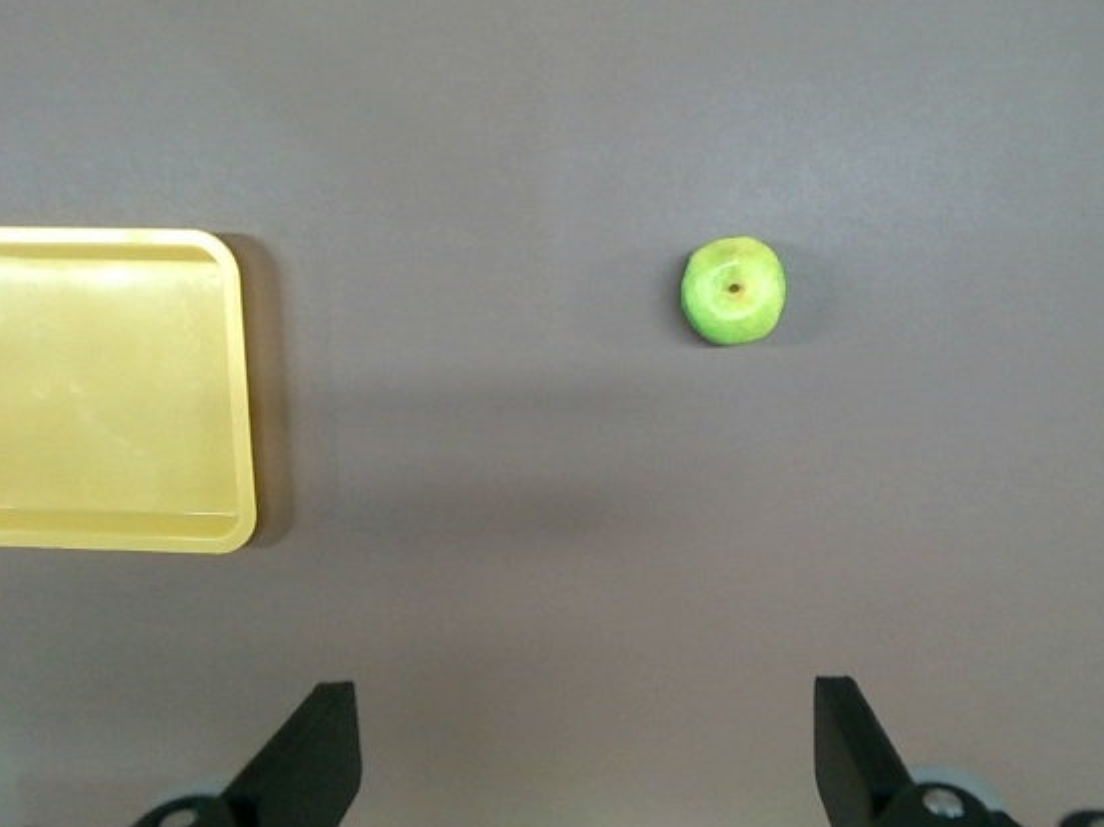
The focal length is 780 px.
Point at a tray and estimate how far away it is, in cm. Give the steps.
Pixel: (103, 389)
Endpoints: (124, 231), (124, 549)
Apparent size = 549 - 231 = 318 px
Actual size: about 26.3 cm
Depth = focal length * actual size / apparent size = 780 * 26.3 / 318 = 64.5 cm
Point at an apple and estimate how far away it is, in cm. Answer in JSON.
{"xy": [734, 291], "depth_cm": 53.9}
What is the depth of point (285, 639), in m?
0.684
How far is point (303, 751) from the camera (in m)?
0.125
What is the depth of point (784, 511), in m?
0.635
